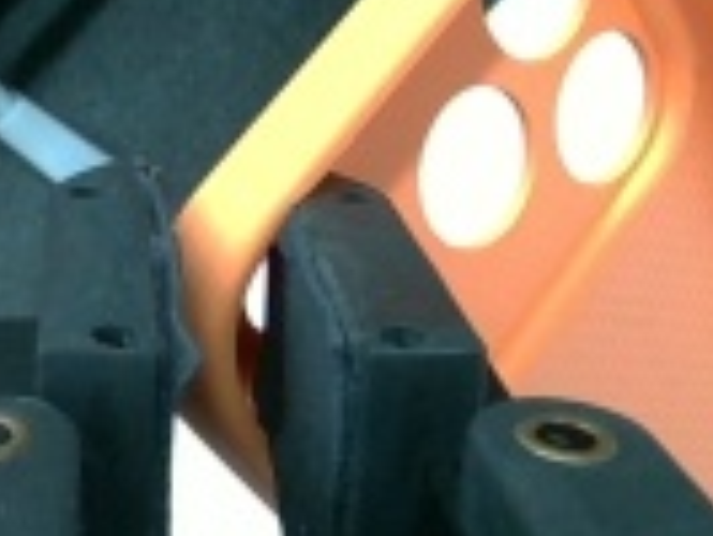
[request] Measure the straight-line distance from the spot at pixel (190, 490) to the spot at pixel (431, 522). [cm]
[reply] 25.8 centimetres
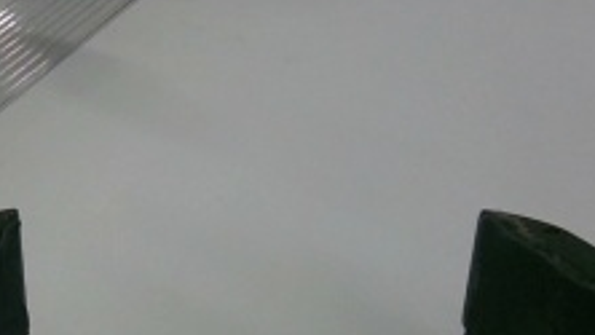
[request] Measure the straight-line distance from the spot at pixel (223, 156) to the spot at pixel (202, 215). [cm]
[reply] 3.4 centimetres
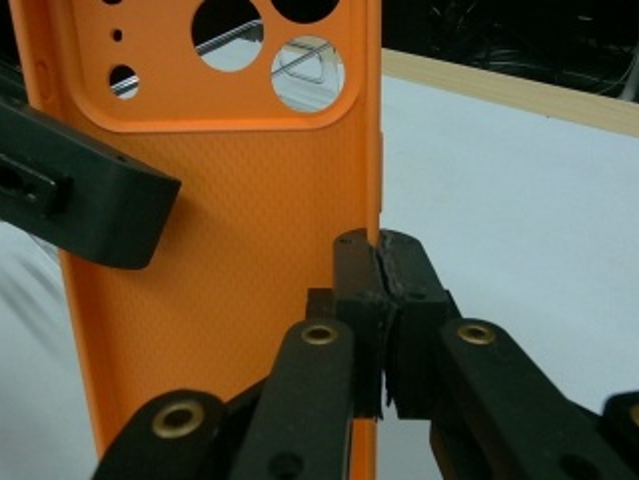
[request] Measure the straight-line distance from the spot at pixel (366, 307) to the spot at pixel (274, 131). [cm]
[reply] 4.4 centimetres
